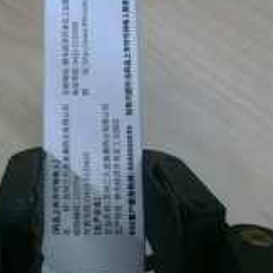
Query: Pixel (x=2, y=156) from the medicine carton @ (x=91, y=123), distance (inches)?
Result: approx. 4.6 inches
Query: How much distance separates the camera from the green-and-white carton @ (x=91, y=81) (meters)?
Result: approx. 0.098 meters
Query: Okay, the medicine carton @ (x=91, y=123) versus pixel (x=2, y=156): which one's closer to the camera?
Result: the medicine carton @ (x=91, y=123)
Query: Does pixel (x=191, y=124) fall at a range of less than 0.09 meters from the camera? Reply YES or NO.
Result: NO
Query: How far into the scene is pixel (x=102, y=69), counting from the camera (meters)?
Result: approx. 0.100 meters
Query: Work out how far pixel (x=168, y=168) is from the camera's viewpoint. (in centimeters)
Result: approx. 9.2 centimeters
